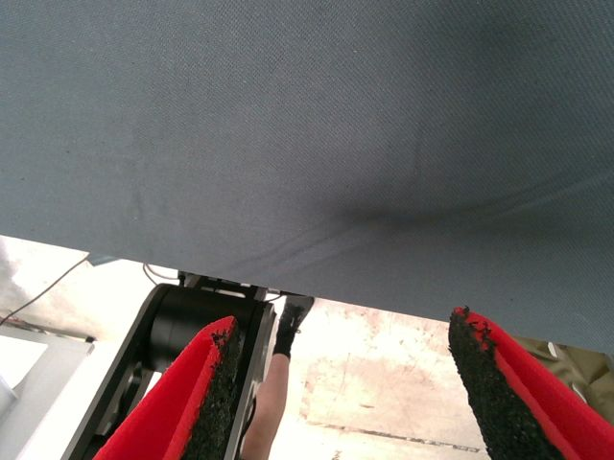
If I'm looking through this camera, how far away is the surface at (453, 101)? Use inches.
In camera coordinates, the surface at (453, 101) has a depth of 5.2 inches.
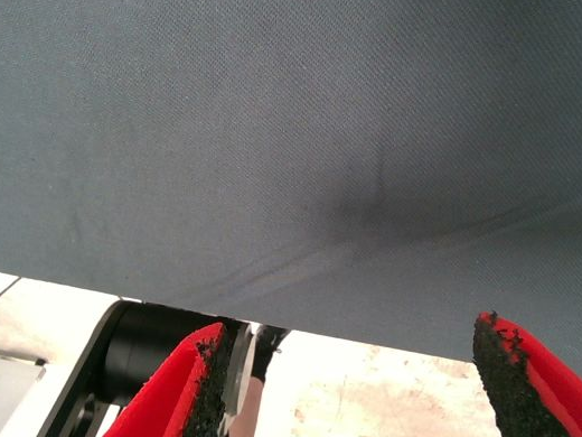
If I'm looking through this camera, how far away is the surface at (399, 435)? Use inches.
In camera coordinates, the surface at (399, 435) has a depth of 75.5 inches.
